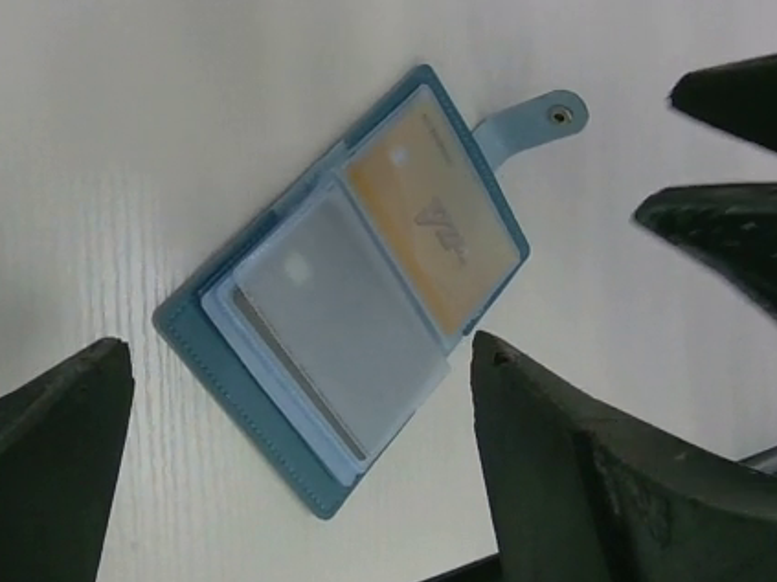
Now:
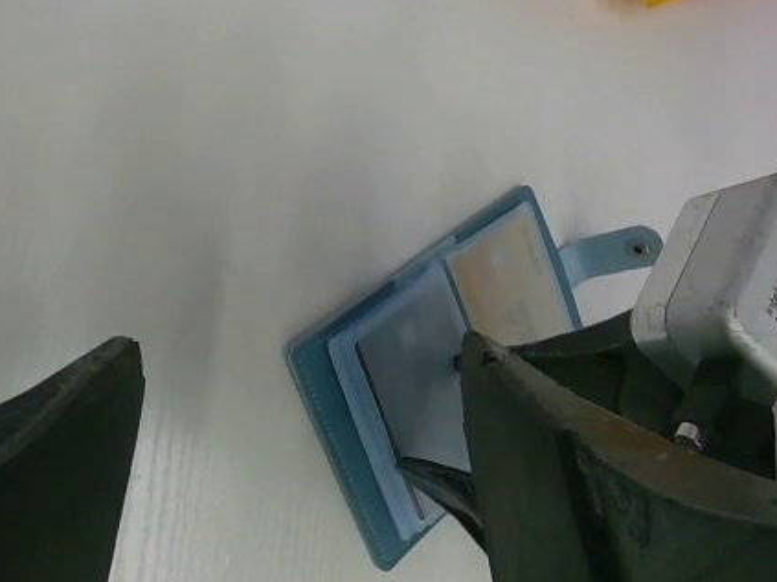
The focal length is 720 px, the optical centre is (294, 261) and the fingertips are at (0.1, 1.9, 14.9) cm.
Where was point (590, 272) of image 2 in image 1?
[511, 149]
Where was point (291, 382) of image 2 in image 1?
[168, 349]
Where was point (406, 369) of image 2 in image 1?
[305, 306]
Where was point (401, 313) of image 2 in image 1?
[285, 244]
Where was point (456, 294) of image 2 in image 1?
[355, 208]
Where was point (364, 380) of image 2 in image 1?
[253, 330]
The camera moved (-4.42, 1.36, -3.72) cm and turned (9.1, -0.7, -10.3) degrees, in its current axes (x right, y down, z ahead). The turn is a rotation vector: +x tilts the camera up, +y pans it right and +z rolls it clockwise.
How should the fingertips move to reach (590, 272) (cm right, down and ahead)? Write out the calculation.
In image 1: (511, 149)
Lens distortion: small
With the camera's turn undone = (511, 149) rotated by (-9.1, 0.7, 10.3) degrees = (525, 305)
Disparity in x = 525 - 590 = -65 px
Pixels from centre = 525 - 294 = 231 px
Depth = (focal length * move right - pixels from centre * move ahead) / disparity = (720 * (-4.42) - 231 * (-3.72)) / (-65) = (-3182.4 - (-859.32)) / (-65) = -2323.08 / (-65) = 35.7 cm
Right of the camera = (x - centre x) * depth / focal length = (590 - 294) * 35.7 / 720 = 14.7 cm
Down from the camera = (y - centre y) * depth / focal length = (272 - 261) * 35.7 / 720 = 0.5 cm
From the fingertips = (right, down, depth) - fingertips = (14.7, 0.5, 35.7) - (0.1, 1.9, 14.9) = (14.6, -1.4, 20.8) cm
Is that point where the fingertips would close? no
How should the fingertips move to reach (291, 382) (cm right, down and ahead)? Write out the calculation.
In image 1: (168, 349)
Lens distortion: small
With the camera's turn undone = (168, 349) rotated by (-9.1, 0.7, 10.3) degrees = (149, 443)
Disparity in x = 149 - 291 = -142 px
Pixels from centre = 149 - 294 = -145 px
Depth = (focal length * move right - pixels from centre * move ahead) / disparity = (720 * (-4.42) - (-145) * (-3.72)) / (-142) = (-3182.4 - 539.4) / (-142) = -3721.8 / (-142) = 26.2 cm
Right of the camera = (x - centre x) * depth / focal length = (291 - 294) * 26.2 / 720 = -0.1 cm
Down from the camera = (y - centre y) * depth / focal length = (382 - 261) * 26.2 / 720 = 4.4 cm
From the fingertips = (right, down, depth) - fingertips = (-0.1, 4.4, 26.2) - (0.1, 1.9, 14.9) = (-0.2, 2.5, 11.3) cm
Is that point where the fingertips would close? no
